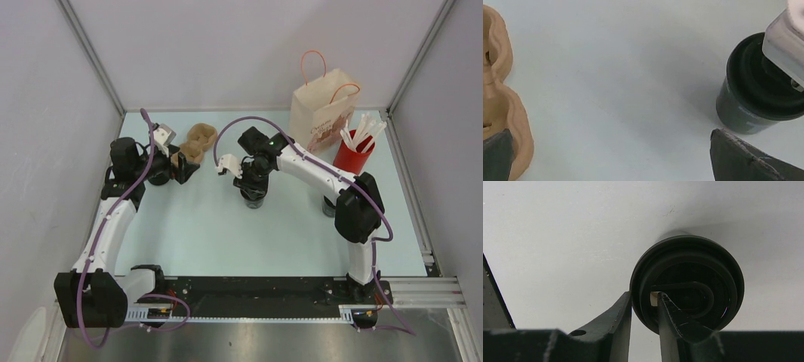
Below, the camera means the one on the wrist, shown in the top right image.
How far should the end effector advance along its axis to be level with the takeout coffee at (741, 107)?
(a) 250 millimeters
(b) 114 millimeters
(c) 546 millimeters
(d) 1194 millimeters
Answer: (b) 114 millimeters
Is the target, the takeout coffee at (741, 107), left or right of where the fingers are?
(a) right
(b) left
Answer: (a) right
